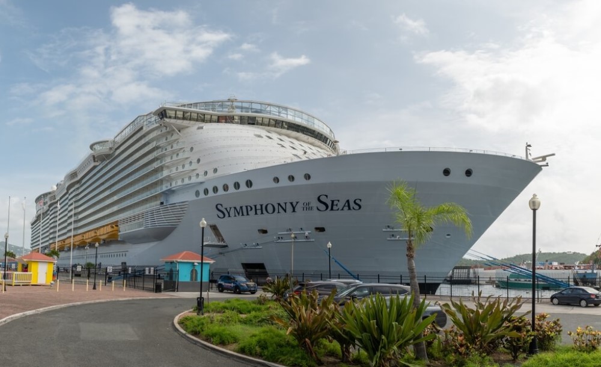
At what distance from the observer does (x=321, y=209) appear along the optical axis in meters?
26.6

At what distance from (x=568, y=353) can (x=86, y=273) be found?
54.8 meters

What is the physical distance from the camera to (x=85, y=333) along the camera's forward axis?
1265cm

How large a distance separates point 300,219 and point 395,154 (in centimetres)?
662

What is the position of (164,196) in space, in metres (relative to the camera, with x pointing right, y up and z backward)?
(-10.41, -0.99, -37.53)

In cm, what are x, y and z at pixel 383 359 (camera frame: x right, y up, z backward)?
(151, -320, -890)

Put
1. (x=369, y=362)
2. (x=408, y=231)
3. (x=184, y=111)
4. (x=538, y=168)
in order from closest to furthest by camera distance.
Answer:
1. (x=369, y=362)
2. (x=408, y=231)
3. (x=538, y=168)
4. (x=184, y=111)

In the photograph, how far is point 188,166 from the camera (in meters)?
35.4

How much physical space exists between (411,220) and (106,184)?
179 ft

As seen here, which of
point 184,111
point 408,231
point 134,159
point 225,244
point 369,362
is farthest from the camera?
point 134,159

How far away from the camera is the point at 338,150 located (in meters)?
46.2

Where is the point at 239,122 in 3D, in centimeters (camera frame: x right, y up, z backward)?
(-520, 520, -4166)

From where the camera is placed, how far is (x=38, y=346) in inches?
421

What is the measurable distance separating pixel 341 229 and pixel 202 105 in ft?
74.1

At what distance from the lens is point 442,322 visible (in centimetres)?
1384

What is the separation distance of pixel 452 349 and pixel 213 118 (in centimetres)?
3468

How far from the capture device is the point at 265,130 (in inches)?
1556

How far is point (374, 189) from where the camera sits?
25266mm

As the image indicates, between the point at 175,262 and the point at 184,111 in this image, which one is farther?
the point at 184,111

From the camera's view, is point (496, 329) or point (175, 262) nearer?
point (496, 329)

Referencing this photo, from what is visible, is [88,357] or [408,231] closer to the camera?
[88,357]

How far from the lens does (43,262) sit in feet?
106

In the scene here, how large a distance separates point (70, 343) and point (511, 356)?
32.3 ft
